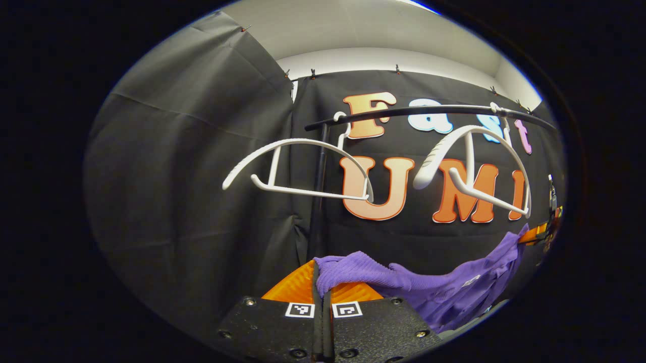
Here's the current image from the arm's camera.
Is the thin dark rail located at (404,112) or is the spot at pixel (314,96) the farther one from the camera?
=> the spot at pixel (314,96)
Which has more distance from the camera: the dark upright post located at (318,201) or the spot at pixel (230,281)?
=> the spot at pixel (230,281)
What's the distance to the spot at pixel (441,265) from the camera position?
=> around 18.5 inches
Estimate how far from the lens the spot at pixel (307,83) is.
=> around 33.6 inches
